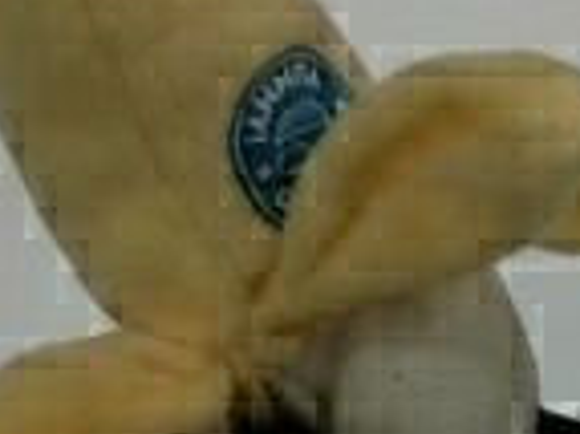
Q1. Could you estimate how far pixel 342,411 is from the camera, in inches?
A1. roughly 6 in

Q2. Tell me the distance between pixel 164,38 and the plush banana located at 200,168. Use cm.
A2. roughly 2 cm

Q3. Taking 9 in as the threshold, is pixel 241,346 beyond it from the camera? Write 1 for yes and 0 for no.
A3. 0

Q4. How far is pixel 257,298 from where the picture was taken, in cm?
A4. roughly 16 cm

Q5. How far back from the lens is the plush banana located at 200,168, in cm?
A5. roughly 16 cm

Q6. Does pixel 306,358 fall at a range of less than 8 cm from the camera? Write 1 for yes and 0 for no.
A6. 0

